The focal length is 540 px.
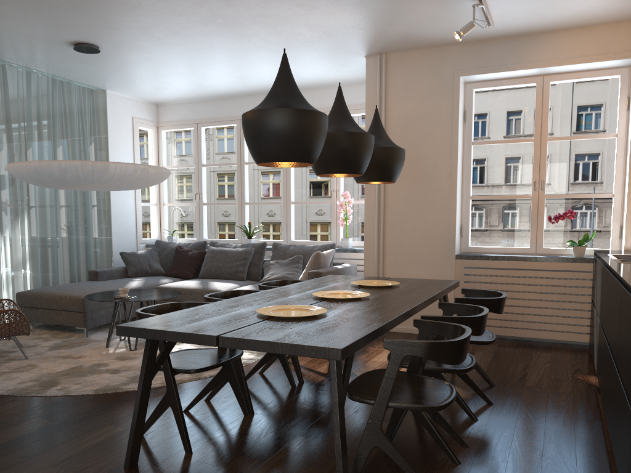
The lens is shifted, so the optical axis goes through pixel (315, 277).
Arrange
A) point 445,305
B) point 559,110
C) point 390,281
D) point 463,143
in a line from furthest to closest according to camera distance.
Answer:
point 559,110 → point 463,143 → point 390,281 → point 445,305

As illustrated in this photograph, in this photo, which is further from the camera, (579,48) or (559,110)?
(559,110)

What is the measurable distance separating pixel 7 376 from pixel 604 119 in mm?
54942

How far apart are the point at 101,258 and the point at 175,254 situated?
943mm

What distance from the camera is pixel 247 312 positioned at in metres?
2.78

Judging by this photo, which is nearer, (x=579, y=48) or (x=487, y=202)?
(x=579, y=48)

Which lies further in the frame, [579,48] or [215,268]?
[215,268]

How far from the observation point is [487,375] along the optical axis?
3.81 meters

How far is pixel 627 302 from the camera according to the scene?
2.27 meters

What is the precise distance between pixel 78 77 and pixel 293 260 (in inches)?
129

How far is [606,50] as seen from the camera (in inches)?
182

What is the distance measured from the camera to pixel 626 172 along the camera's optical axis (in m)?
4.80

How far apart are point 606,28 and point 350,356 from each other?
4077 mm

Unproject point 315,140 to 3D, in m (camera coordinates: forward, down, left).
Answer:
(2.50, -0.63, 0.00)

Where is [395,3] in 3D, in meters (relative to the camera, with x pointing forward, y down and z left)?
(4.14, -2.09, -0.61)

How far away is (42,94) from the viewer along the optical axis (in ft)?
19.9

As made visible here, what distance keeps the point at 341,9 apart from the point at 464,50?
145cm

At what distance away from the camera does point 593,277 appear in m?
4.66

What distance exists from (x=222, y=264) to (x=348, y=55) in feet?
8.99

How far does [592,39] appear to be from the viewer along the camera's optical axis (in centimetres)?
465

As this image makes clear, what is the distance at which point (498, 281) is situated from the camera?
5.15 meters

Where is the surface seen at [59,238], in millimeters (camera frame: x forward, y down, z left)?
(6354, -453, 2985)

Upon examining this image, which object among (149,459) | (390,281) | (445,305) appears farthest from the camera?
(390,281)
